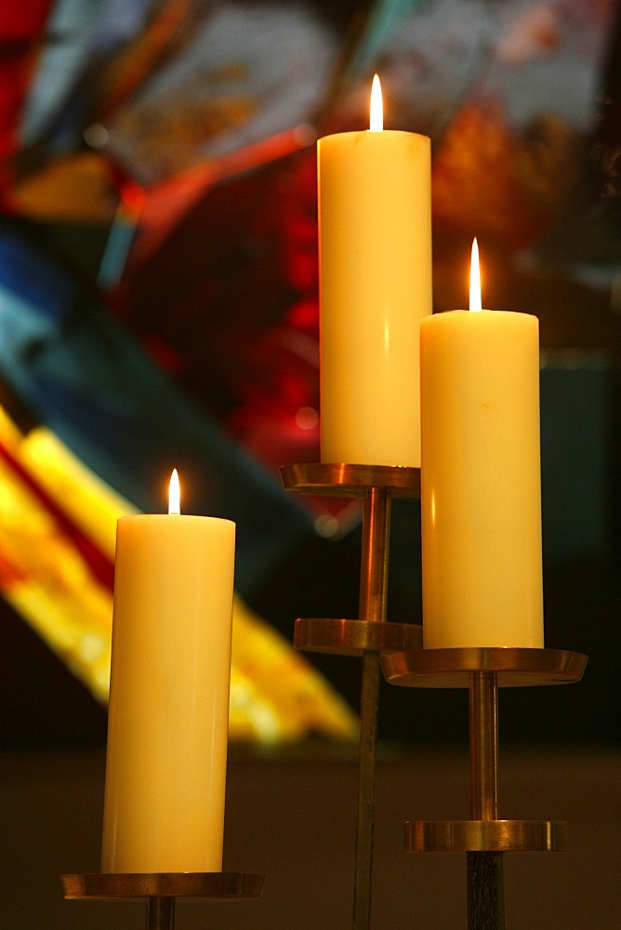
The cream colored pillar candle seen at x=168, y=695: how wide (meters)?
About 0.07m.
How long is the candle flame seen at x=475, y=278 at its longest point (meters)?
About 0.05m.
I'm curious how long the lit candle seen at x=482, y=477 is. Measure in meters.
About 0.24m.
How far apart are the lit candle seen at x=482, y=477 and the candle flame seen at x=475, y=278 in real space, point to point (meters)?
About 0.17m.
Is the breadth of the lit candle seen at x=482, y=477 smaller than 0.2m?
Yes.
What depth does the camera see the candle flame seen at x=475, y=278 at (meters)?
About 1.32m.
